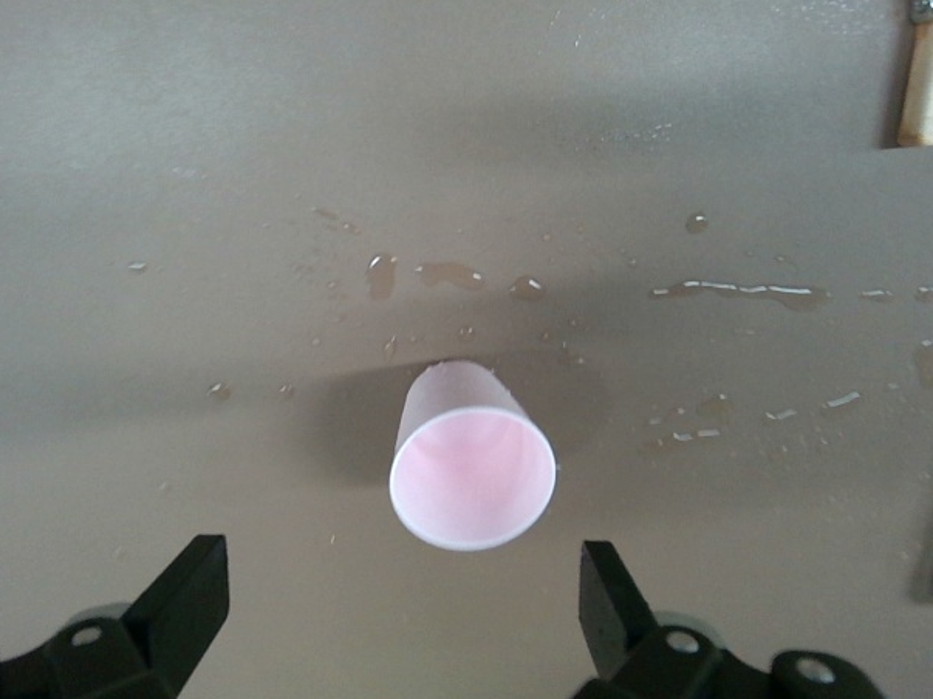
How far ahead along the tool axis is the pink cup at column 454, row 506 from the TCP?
14.4 centimeters
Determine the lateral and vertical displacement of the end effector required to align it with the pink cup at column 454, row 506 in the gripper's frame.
1.6 centimeters to the right, 3.3 centimeters down
